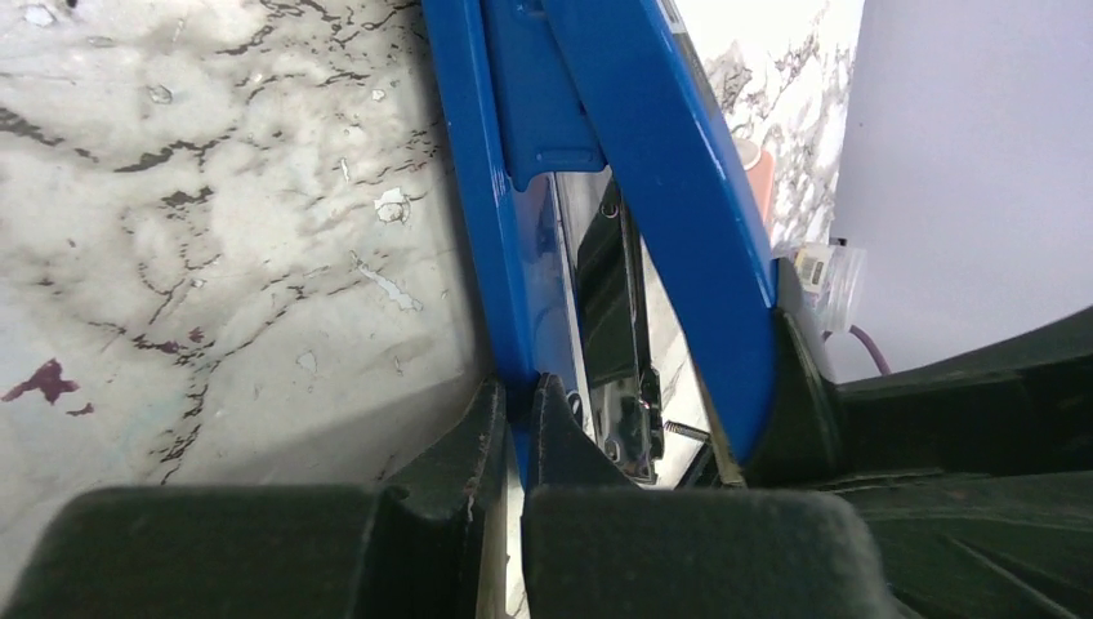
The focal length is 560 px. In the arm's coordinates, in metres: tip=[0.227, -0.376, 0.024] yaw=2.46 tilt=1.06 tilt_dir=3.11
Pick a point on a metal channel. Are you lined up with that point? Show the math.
Metal channel: at (616, 338)
Where the gripper would land, going straight down: (492, 377)
Offset right in the image ≈ 0.019 m
Offset up in the image ≈ 0.012 m
Image right, in the arm's axes = (cos(yaw), sin(yaw)) = (cos(2.46), sin(2.46)) = (-0.777, 0.630)
Image up, in the arm's axes = (-sin(yaw), cos(yaw)) = (-0.630, -0.777)
Move = offset right × image right + offset up × image up = 0.019 × (-0.777, 0.630) + 0.012 × (-0.630, -0.777) = (-0.022, 0.003) m
New position = tip + move = (0.227, -0.376) + (-0.022, 0.003) = (0.205, -0.373) m
Distance to move = √((-0.022)² + 0.003²) = 0.022 m
Lined up (within 0.02 m)? 0.022 ≥ 0.02, so no
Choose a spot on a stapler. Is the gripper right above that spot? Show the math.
Stapler: at (645, 168)
Where the gripper would land, going straight down: (492, 377)
Offset right in the image ≈ 0.000 m
Offset up in the image ≈ 0.057 m
Image right, in the arm's axes = (cos(yaw), sin(yaw)) = (cos(2.46), sin(2.46)) = (-0.777, 0.630)
Image up, in the arm's axes = (-sin(yaw), cos(yaw)) = (-0.630, -0.777)
Move = offset right × image right + offset up × image up = 0.000 × (-0.777, 0.630) + 0.057 × (-0.630, -0.777) = (-0.036, -0.044) m
New position = tip + move = (0.227, -0.376) + (-0.036, -0.044) = (0.191, -0.420) m
Distance to move = √((-0.036)² + (-0.044)²) = 0.057 m
Lined up (within 0.02 m)? 0.057 ≥ 0.02, so no
